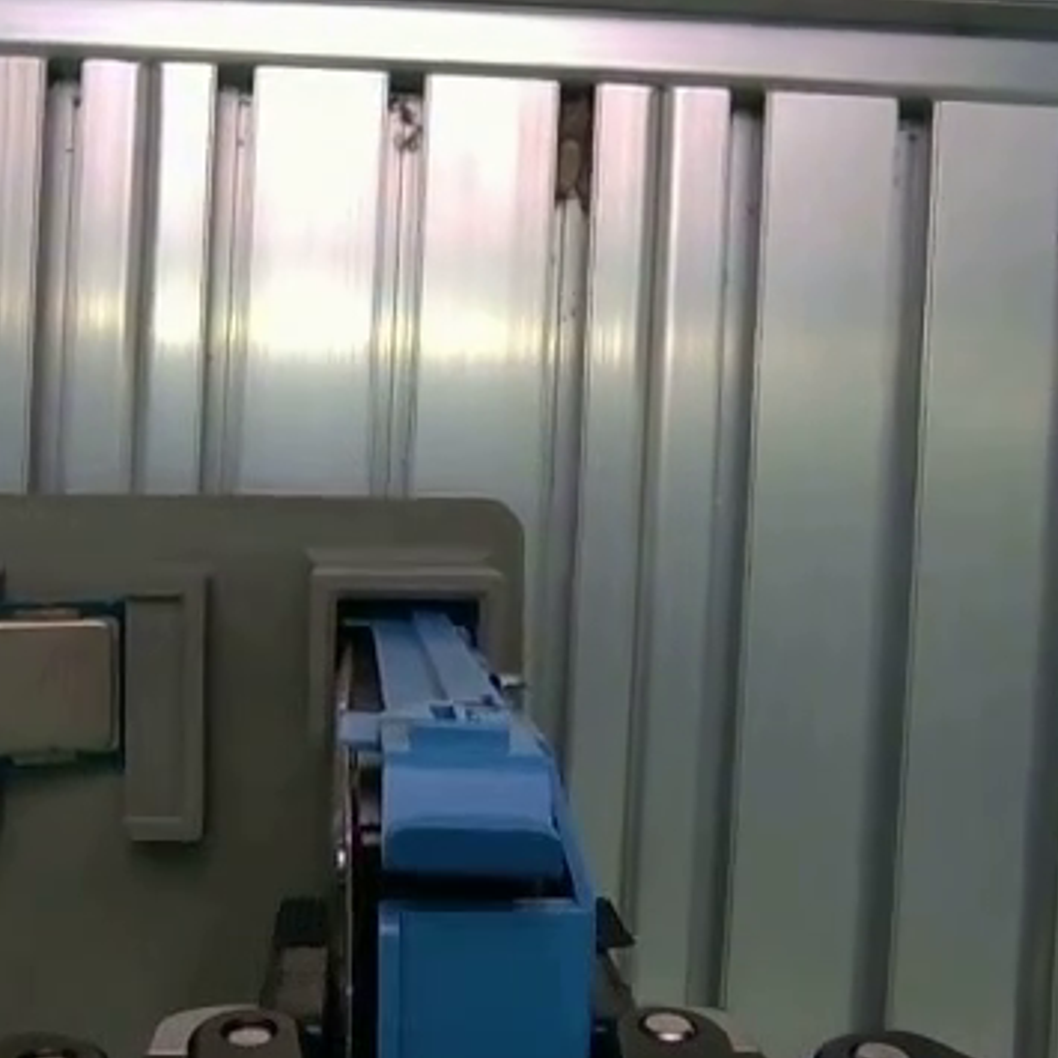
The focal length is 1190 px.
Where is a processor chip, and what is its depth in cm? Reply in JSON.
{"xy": [46, 683], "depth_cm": 25.7}
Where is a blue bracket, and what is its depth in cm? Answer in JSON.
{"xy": [481, 1023], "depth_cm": 11.5}
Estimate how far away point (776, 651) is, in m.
0.28
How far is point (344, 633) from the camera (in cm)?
24.0
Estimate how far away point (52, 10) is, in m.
0.28
